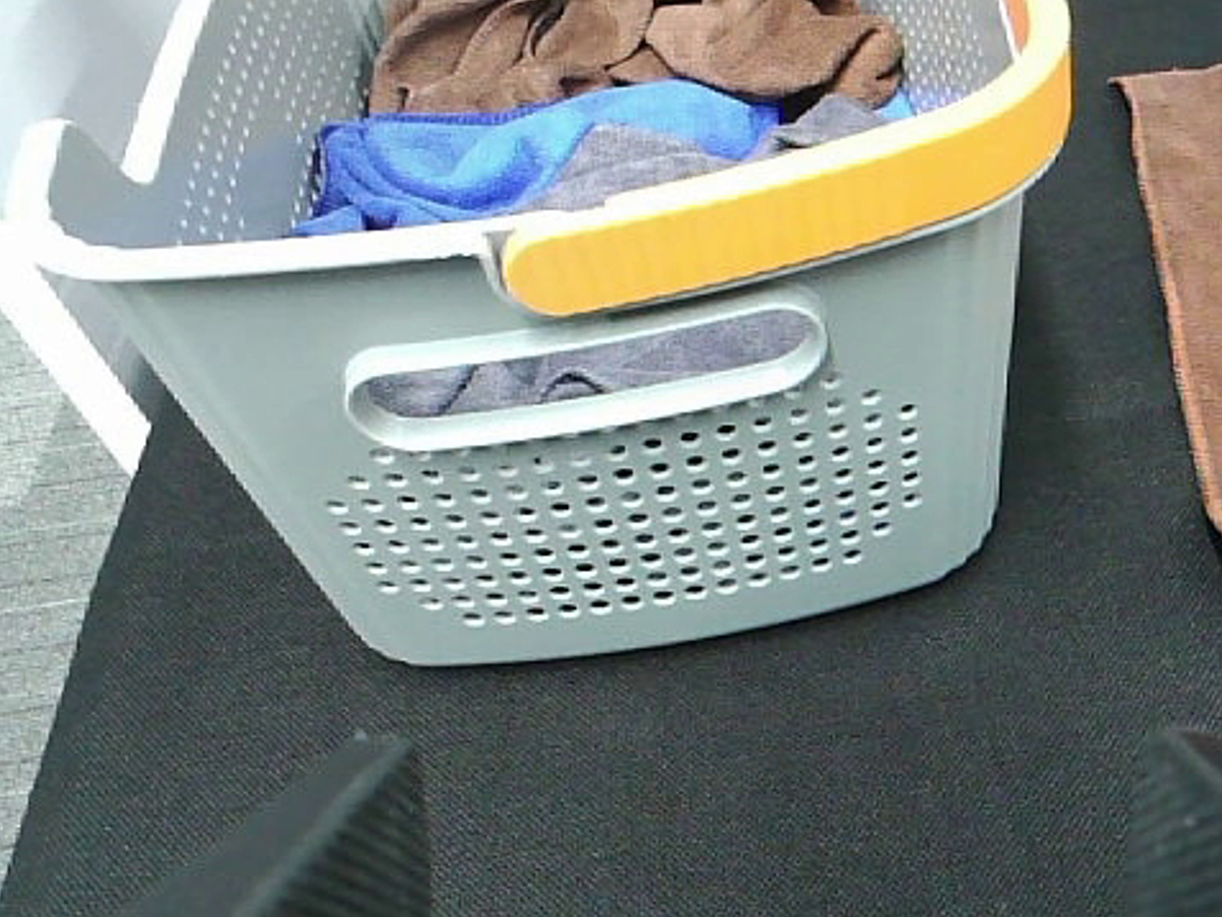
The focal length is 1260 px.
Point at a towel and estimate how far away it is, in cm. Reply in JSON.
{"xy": [498, 24], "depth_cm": 57.6}
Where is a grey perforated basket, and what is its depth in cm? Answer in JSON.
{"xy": [792, 485], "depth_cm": 37.2}
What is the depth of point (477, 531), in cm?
37.0
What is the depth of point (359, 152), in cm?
50.9
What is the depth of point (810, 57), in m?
0.536
